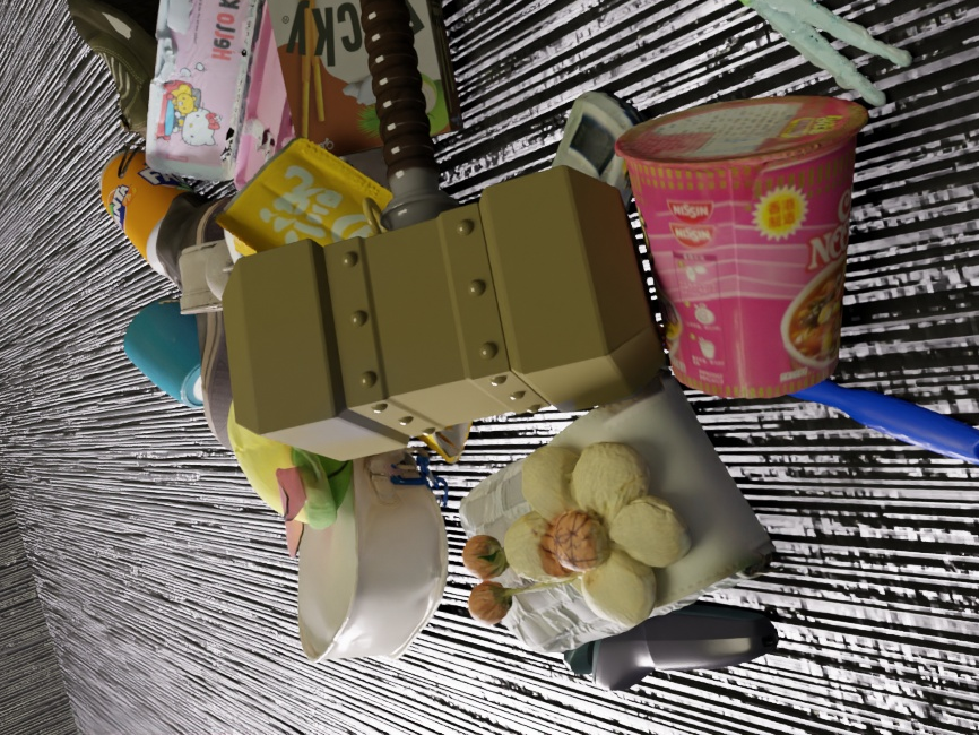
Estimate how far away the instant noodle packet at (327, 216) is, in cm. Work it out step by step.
Edge pixels: (237, 192), (469, 428)
Actual span ~ 21.8 cm
Span in the image = sqrt((469 - 237)**2 + (428 - 192)**2) = 331 px
Focal length ~ 1040 px
Distance from the camera = focal length * actual span / span in the image = 1040 * 21.8 / 331 = 68.5 cm
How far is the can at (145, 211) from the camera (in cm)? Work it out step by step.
Edge pixels: (118, 151), (168, 275)
Actual span ~ 13.3 cm
Span in the image = sqrt((168 - 118)**2 + (275 - 151)**2) = 134 px
Distance from the camera = focal length * actual span / span in the image = 1040 * 13.3 / 134 = 103.2 cm
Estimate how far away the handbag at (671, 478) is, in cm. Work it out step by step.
Edge pixels: (507, 629), (757, 516)
Actual span ~ 14.6 cm
Span in the image = sqrt((757 - 507)**2 + (629 - 516)**2) = 274 px
Distance from the camera = focal length * actual span / span in the image = 1040 * 14.6 / 274 = 55.4 cm
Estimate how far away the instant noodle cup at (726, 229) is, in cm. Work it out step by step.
Edge pixels: (747, 100), (747, 399)
Actual span ~ 12.7 cm
Span in the image = 399 - 100 = 299 px
Distance from the camera = focal length * actual span / span in the image = 1040 * 12.7 / 299 = 44.2 cm
